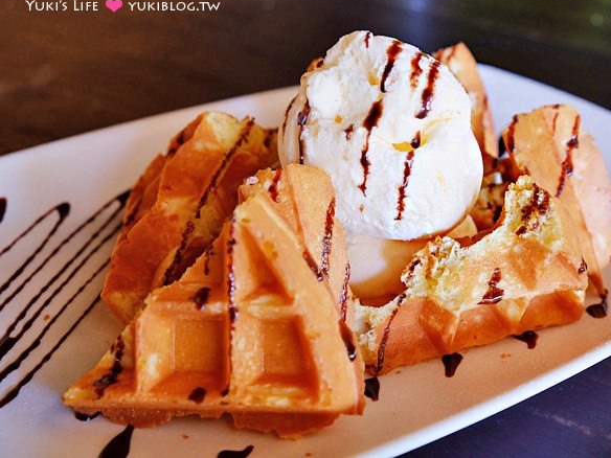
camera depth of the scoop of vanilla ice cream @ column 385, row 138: 0.311 m.
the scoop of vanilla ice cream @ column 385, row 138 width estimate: 0.062 m.
